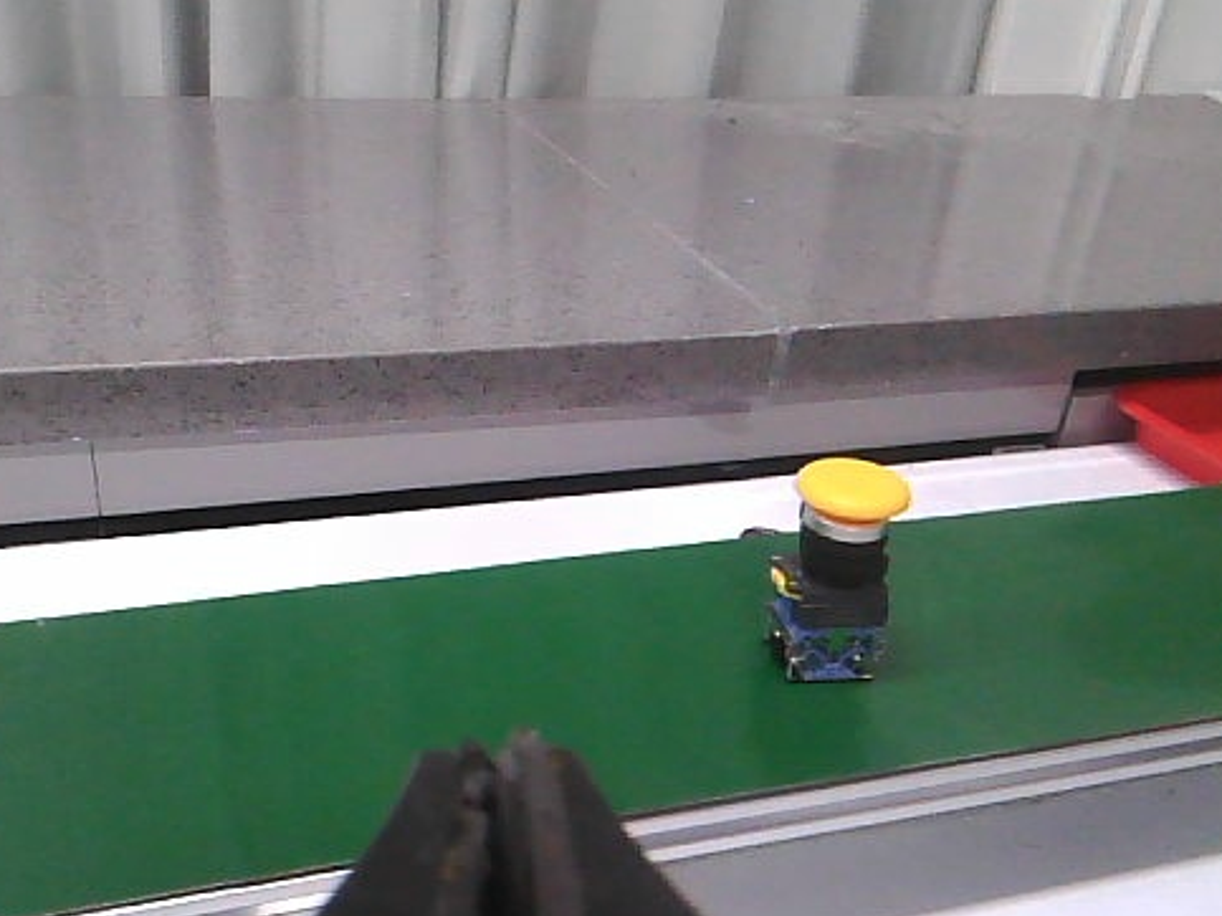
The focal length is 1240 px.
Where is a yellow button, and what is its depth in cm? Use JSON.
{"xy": [848, 489], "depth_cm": 43.1}
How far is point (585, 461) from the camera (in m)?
0.712
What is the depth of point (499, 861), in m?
0.106
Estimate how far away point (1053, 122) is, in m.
1.251
